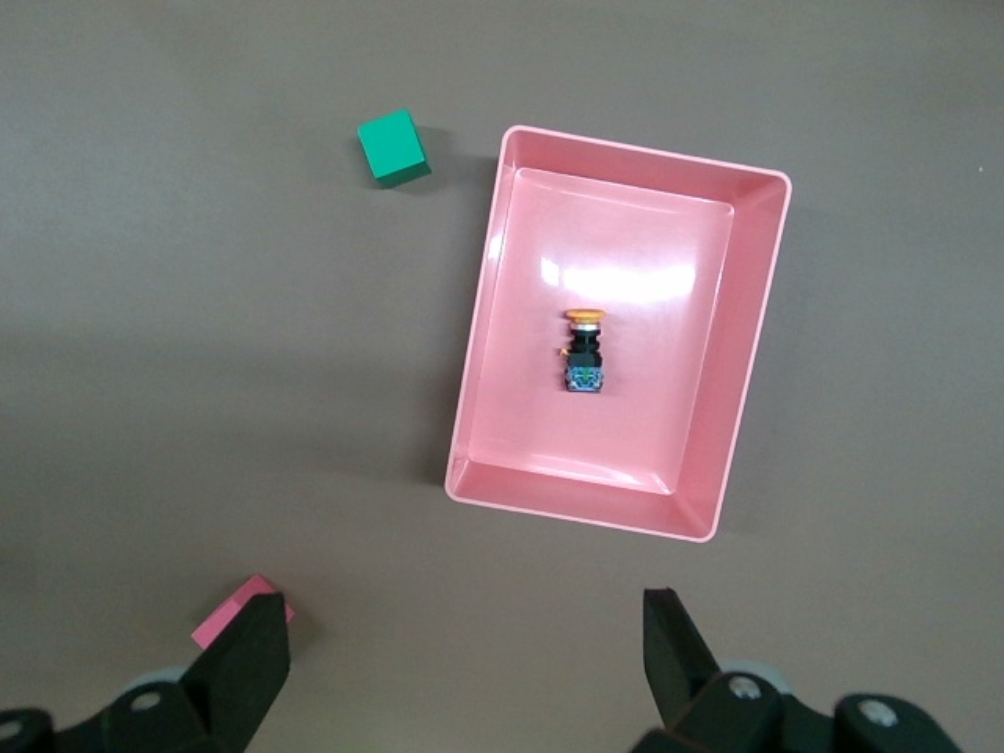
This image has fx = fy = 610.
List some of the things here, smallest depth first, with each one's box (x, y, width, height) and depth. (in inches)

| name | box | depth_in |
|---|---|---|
| green cube | [358, 110, 73, 78] | 21.2 |
| small toy figure | [560, 309, 46, 83] | 22.8 |
| pink plastic tray | [446, 127, 345, 414] | 23.3 |

